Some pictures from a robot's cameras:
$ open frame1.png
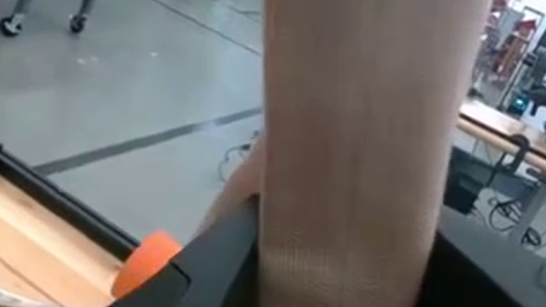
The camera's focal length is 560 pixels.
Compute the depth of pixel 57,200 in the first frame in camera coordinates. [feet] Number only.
2.1
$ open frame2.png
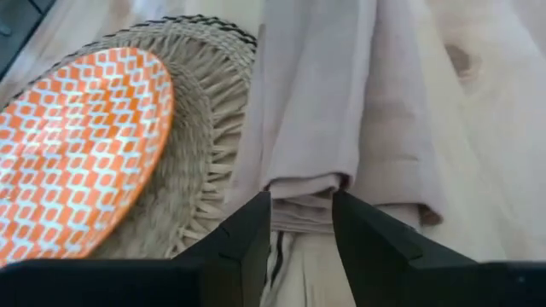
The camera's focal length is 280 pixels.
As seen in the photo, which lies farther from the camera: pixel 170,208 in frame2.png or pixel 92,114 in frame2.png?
pixel 92,114 in frame2.png
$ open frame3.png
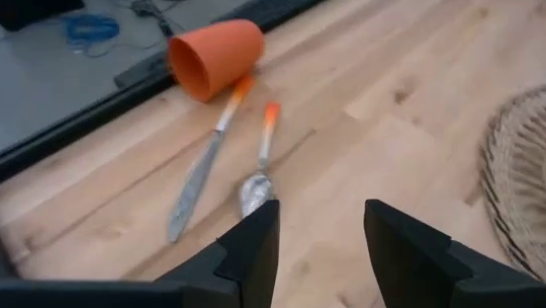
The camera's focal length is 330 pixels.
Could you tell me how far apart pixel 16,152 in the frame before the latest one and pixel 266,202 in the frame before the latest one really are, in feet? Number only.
0.9
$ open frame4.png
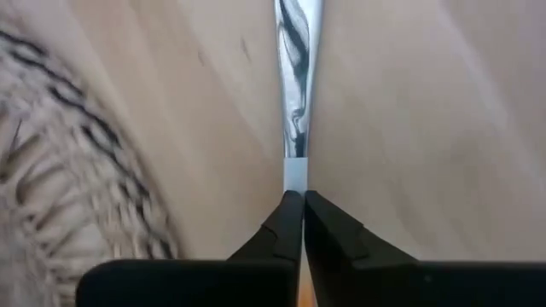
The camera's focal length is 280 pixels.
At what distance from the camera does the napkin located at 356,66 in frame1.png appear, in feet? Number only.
0.2
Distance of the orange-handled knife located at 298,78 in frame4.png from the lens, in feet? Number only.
0.3
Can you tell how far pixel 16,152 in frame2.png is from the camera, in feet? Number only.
0.8
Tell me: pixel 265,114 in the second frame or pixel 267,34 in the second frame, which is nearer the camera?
pixel 265,114 in the second frame
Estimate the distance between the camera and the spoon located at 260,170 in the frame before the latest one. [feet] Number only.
1.1
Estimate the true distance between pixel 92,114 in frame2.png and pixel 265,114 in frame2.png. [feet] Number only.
0.5
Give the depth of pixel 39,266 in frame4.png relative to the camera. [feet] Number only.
0.4
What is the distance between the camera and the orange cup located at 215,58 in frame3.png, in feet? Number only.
1.2
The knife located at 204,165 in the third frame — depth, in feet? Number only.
1.2
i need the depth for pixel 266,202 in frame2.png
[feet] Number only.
0.3
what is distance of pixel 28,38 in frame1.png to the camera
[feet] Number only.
10.8
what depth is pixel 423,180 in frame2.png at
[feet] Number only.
0.4
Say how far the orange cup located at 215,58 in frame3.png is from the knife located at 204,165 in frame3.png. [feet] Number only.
0.4
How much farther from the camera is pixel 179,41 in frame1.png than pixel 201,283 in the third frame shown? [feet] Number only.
14.5
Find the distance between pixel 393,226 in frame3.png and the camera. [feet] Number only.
0.3
